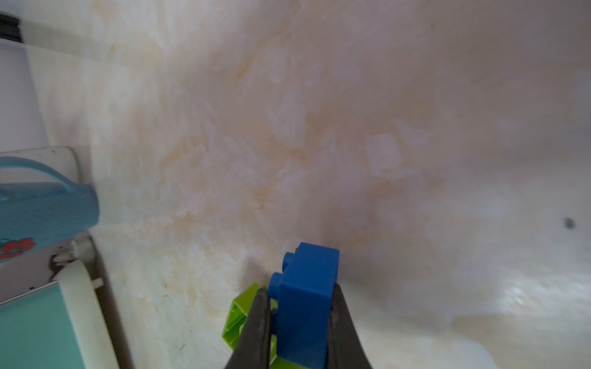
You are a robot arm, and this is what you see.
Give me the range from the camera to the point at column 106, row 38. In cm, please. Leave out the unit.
20.2
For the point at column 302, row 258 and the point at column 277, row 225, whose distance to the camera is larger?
point at column 277, row 225
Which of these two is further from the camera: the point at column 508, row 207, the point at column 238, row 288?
point at column 238, row 288
